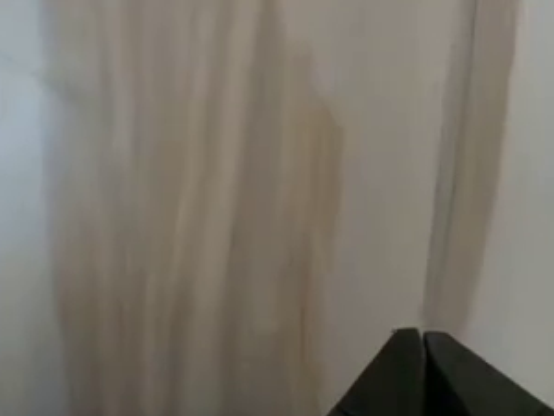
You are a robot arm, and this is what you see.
Input: From the camera, how far is the spot at (x=34, y=41)?
Output: 136 millimeters.
Input: How far from the camera would you say the spot at (x=392, y=189) is?
Output: 146 millimeters.
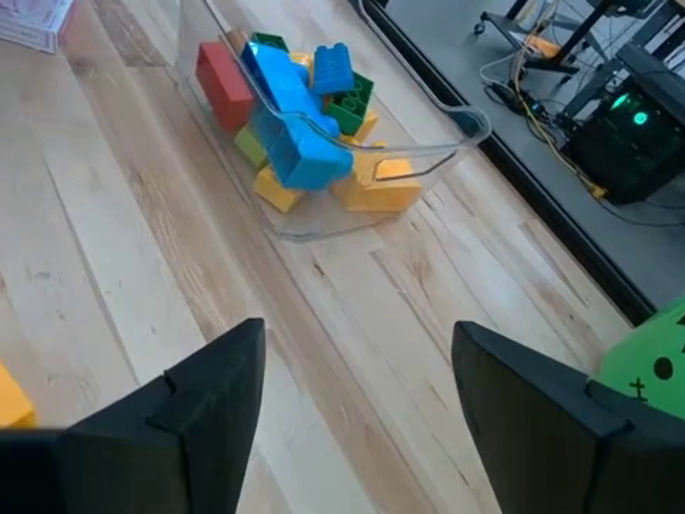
Input: From the camera, how far is the spot at (x=233, y=360)?
Output: 80 millimeters.
Input: How far from the camera would you say the spot at (x=665, y=140) is?
Output: 2487 millimeters.
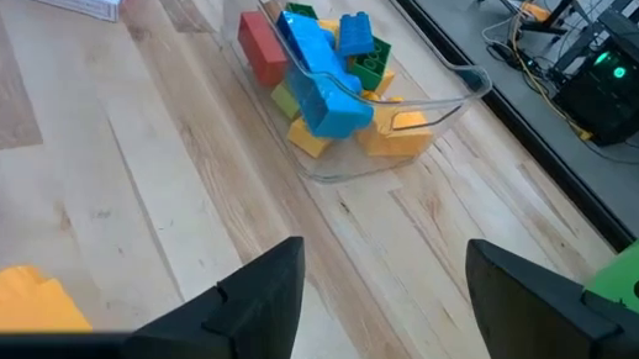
Input: From the camera, how far is the spot at (x=98, y=212)?
Output: 273 millimeters.
Input: How far from the camera would you say the spot at (x=626, y=211) is?
Output: 2168 millimeters.
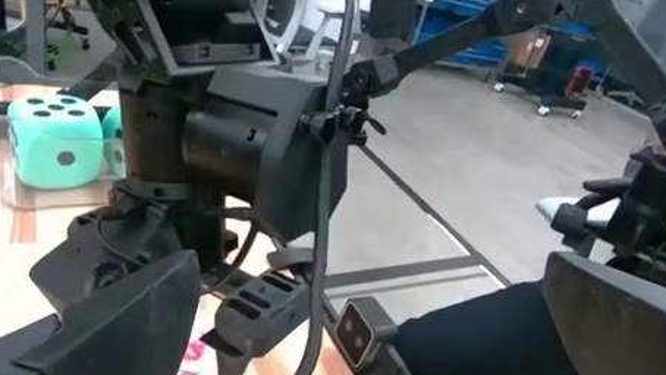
Input: From the camera, how far is the spot at (x=371, y=251)?
Output: 2073 millimeters.
Input: How far from the camera would you say the spot at (x=454, y=136) is?
Output: 3708 millimeters.
